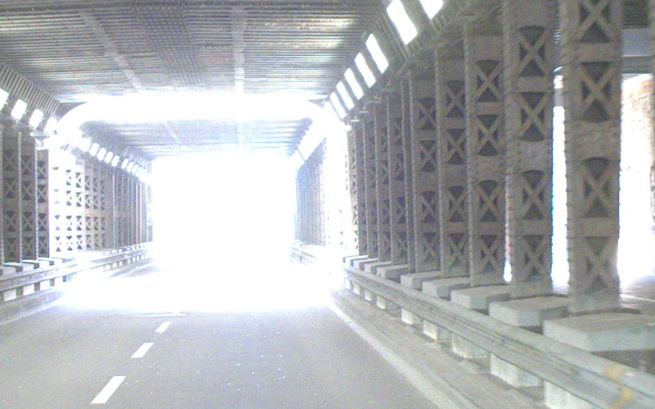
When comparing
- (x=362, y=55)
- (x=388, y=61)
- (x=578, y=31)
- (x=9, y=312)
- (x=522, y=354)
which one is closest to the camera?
(x=578, y=31)

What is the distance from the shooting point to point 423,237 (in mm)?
34435

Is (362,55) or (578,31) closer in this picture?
(578,31)

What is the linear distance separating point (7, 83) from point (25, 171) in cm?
609

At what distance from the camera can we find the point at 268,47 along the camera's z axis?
1465 inches

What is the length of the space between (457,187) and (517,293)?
5685 mm

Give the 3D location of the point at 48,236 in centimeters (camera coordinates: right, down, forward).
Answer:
(-662, 75, 4796)

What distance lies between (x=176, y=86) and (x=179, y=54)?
29.7ft

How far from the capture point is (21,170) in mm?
41111

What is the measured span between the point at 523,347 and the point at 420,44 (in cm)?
1459

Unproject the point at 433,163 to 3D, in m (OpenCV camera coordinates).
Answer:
(1.53, -0.59, 29.21)

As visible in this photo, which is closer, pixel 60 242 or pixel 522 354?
pixel 522 354

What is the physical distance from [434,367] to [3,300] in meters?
16.4

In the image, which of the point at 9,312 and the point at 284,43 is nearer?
the point at 9,312

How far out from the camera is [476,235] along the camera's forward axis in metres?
25.9

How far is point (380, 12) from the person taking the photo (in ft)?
102

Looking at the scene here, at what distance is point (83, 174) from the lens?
55706 millimetres

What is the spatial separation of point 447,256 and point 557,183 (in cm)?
1036

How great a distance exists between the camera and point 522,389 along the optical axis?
1682 centimetres

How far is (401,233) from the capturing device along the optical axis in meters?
37.8

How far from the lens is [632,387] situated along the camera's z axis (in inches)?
451

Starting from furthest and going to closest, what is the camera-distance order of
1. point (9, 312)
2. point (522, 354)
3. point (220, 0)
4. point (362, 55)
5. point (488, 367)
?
point (362, 55) → point (9, 312) → point (220, 0) → point (488, 367) → point (522, 354)

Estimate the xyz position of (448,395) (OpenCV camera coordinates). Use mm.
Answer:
(1085, 1703, 18168)
